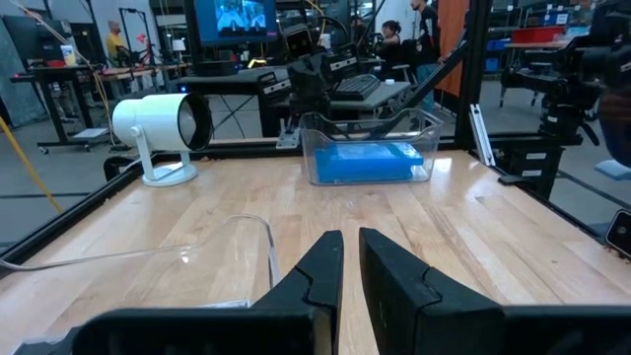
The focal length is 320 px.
Seen from the camera, point (211, 23) lies further off than point (426, 120) by about 49.5 cm.
The camera sees point (29, 102) at a depth of 413.1 cm.
A straight line from point (211, 23) to point (51, 17) would be 367.7 cm long.
Of point (51, 17) and point (487, 214), the one sitting further away is point (51, 17).
